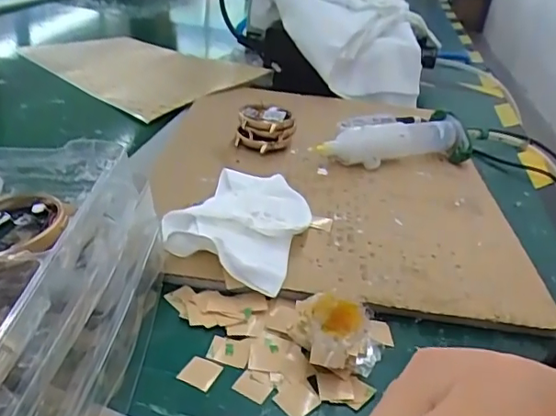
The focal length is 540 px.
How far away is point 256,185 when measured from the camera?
14.34 inches

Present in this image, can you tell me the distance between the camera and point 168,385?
0.767 ft

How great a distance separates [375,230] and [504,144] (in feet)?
0.732

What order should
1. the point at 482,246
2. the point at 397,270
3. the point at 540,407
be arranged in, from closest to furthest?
the point at 540,407, the point at 397,270, the point at 482,246

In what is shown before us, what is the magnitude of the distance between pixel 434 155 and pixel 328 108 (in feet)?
0.528

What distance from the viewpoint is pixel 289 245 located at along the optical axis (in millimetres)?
311

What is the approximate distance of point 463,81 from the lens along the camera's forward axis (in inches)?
29.43

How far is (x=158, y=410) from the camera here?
0.727 ft

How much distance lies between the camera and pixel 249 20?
716mm

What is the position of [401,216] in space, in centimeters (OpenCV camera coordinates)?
(8.3, 0.6, 36.4)

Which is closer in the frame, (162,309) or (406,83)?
(162,309)

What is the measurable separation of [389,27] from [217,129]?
264 millimetres

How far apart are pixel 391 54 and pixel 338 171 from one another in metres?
0.238

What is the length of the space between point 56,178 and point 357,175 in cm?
23.8

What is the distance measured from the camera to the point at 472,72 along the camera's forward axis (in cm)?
76.4

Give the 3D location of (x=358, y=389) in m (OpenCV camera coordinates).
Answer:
(0.036, 0.081, 0.241)

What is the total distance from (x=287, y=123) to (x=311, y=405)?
24.2 centimetres

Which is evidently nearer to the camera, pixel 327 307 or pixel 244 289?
pixel 327 307

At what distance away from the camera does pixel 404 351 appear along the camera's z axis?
10.60 inches

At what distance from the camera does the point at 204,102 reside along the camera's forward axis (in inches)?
20.43

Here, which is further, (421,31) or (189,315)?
(421,31)

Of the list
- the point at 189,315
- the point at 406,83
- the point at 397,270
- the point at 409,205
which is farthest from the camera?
the point at 406,83

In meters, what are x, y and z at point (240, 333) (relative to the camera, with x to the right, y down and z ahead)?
(-0.018, 0.061, 0.261)
